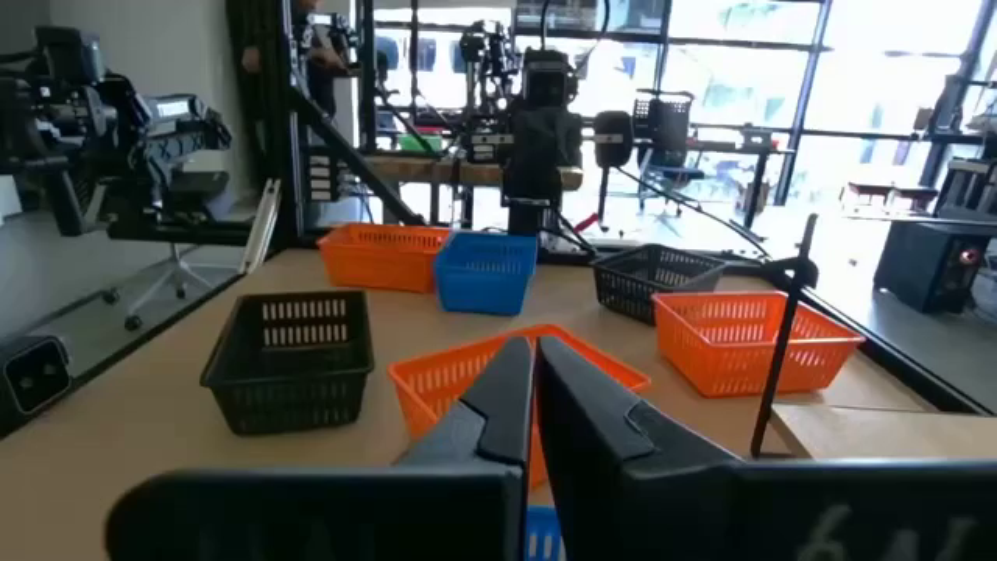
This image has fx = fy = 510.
Please compare the orange basket at column 376, row 256 and the black basket at column 278, row 399 and say which is nearer to the camera.
=> The black basket
What is the length of the orange basket at column 376, row 256 at its widest or tallest, whichever is longer? Report lengths in m.
=> Approximately 0.141 m
